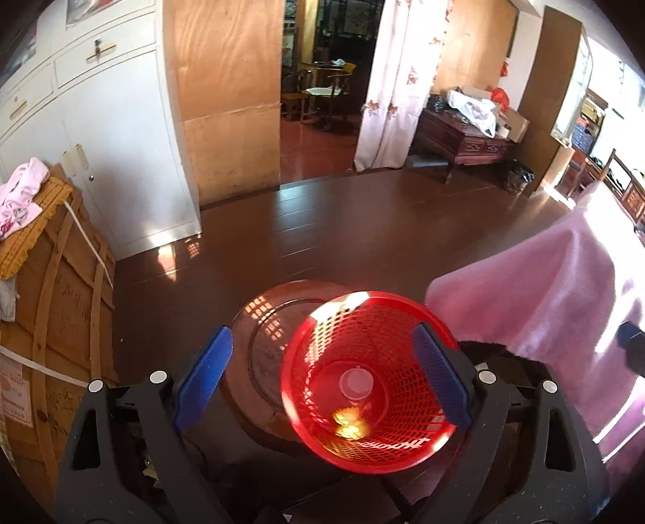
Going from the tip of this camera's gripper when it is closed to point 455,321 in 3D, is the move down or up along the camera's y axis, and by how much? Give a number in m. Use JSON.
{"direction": "down", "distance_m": 0.038}

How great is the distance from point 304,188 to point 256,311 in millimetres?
1121

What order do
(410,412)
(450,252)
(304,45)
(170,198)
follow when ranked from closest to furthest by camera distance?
(410,412) < (170,198) < (450,252) < (304,45)

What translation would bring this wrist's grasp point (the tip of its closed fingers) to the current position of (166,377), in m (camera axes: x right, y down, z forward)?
(-0.053, 0.006, -0.065)

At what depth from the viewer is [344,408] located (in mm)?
335

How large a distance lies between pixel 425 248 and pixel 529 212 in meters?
1.374

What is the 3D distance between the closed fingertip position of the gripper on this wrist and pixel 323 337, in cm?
18.1

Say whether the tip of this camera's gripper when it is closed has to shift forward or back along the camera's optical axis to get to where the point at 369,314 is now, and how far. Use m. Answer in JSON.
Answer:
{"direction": "forward", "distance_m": 0.177}

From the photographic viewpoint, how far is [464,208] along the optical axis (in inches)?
57.24

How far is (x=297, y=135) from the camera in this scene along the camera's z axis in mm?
2155

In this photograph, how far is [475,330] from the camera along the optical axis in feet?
0.730

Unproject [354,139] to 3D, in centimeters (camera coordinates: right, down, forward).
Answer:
(30.6, -113.9, 218.5)

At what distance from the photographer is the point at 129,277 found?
2.801 feet

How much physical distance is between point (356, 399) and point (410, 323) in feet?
0.526

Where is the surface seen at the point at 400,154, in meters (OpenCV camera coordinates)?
(0.590, -0.793, 1.714)

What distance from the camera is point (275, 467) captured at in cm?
51.7

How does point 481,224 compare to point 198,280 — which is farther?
point 481,224

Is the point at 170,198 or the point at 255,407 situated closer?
the point at 255,407

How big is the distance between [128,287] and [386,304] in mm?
1058

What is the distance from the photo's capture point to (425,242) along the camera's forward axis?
1.206 metres

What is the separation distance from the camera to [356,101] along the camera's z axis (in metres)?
2.439

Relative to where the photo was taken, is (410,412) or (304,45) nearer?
(410,412)

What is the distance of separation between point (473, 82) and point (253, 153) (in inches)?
75.55

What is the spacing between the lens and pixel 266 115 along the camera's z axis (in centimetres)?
113.1

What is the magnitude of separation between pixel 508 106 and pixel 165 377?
2556 millimetres

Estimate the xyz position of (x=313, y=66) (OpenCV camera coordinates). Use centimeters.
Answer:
(-11.6, -236.8, 240.2)

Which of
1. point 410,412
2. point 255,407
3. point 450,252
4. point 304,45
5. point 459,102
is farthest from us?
point 304,45
